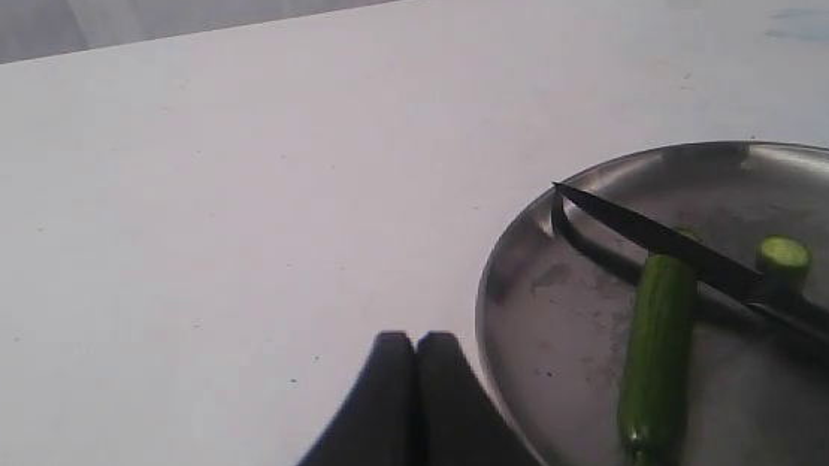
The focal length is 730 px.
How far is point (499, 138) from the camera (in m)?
0.468
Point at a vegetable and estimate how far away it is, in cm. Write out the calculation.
Position in the image: (653, 405)
Opposite edges: (622, 386), (686, 395)
Apparent size = √((686 − 622)² + (395 − 386)²) = 65 px
Actual size ≈ 2.4 cm
Depth = focal length × actual size ÷ apparent size = 730 × 2.4 ÷ 65 = 27.0 cm
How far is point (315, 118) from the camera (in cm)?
51.5
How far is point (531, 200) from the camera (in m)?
0.407
